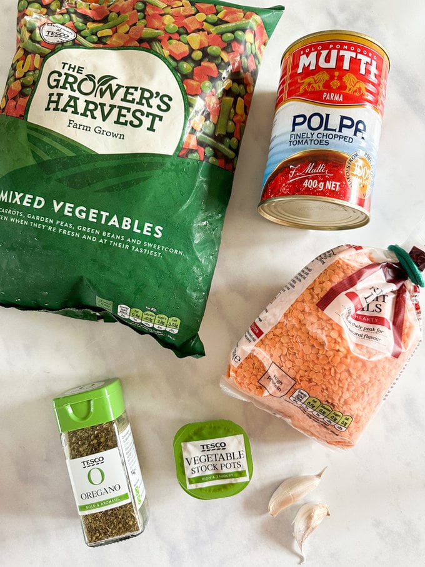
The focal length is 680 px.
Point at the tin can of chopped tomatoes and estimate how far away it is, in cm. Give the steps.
Position in the image: (325, 131)
Endpoints: (309, 227), (344, 32)
Apparent span = √((344 - 309)² + (227 - 32)²) = 198 px
Real span ≈ 11.7 cm
Distance from the camera = focal length · real span / apparent span = 680 · 11.7 / 198 = 40.2 cm
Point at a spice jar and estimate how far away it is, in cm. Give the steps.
Position in the image: (102, 462)
Endpoints: (87, 384), (118, 539)
Apparent span = √((118 - 87)² + (539 - 384)²) = 158 px
Real span ≈ 10.2 cm
Distance from the camera = focal length · real span / apparent span = 680 · 10.2 / 158 = 43.9 cm
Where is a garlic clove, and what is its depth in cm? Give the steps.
Position in the image: (308, 521)
Endpoints: (301, 562), (318, 502)
Apparent span = √((318 - 301)² + (562 - 502)²) = 62 px
Real span ≈ 4.3 cm
Distance from the camera = focal length · real span / apparent span = 680 · 4.3 / 62 = 47.2 cm
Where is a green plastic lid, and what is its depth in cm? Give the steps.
Position in the image: (212, 459)
Endpoints: (187, 424), (237, 492)
Apparent span = √((237 - 187)² + (492 - 424)²) = 84 px
Real span ≈ 5.9 cm
Distance from the camera = focal length · real span / apparent span = 680 · 5.9 / 84 = 47.8 cm
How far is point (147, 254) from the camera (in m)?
0.418
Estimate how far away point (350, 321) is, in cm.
40.4
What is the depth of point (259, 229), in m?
0.471
